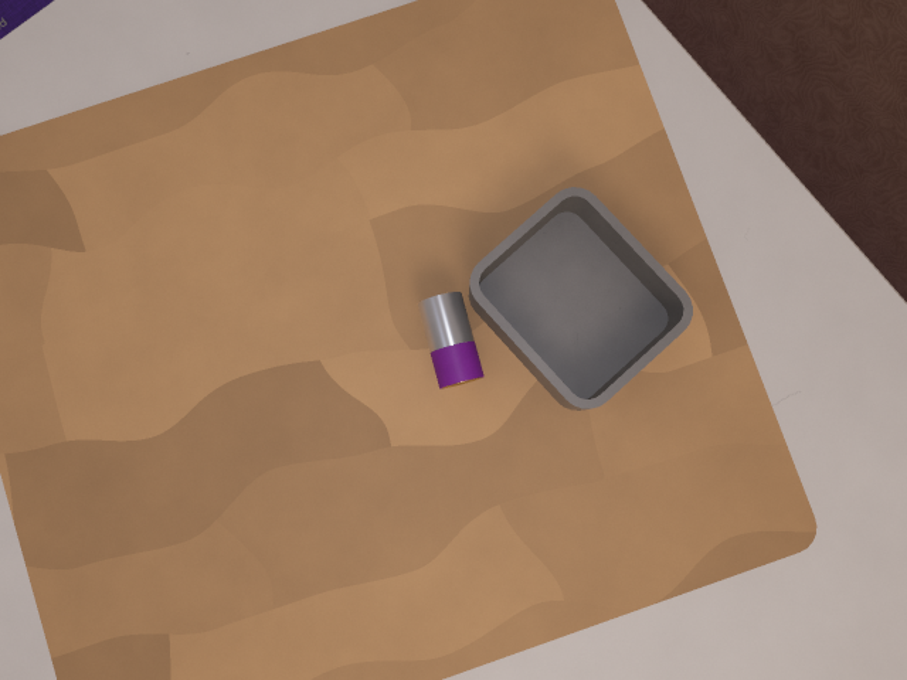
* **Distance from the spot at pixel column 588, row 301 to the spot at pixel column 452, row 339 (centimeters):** 8
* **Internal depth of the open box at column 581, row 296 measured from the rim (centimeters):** 3
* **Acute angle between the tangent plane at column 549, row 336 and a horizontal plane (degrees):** 0
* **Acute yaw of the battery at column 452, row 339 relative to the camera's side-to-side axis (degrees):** 75
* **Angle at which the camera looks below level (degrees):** 84
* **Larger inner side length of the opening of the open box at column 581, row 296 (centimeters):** 9
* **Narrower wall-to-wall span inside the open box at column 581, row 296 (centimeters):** 8
